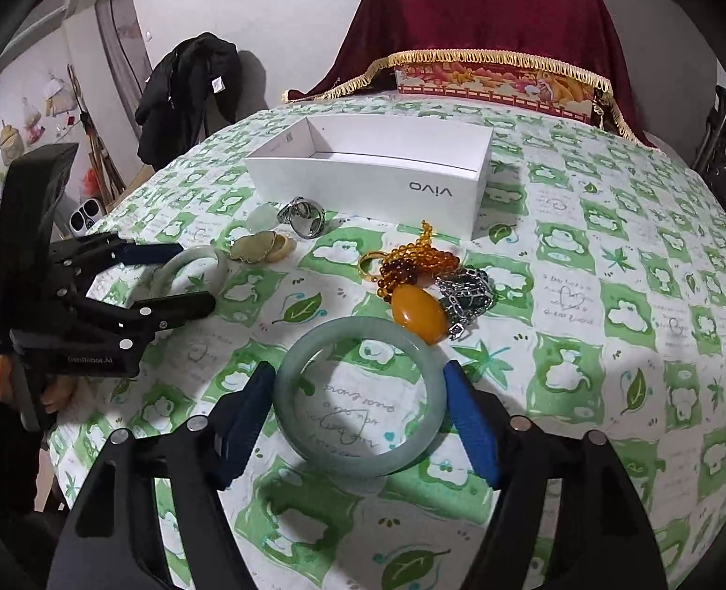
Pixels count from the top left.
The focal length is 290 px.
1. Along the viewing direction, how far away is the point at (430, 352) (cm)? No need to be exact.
12 cm
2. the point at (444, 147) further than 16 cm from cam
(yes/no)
yes
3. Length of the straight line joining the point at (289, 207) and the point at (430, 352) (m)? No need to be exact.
0.15 m
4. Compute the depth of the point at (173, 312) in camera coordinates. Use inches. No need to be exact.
5 in
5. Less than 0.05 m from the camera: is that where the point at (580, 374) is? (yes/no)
no
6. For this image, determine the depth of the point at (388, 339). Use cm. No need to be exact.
13 cm
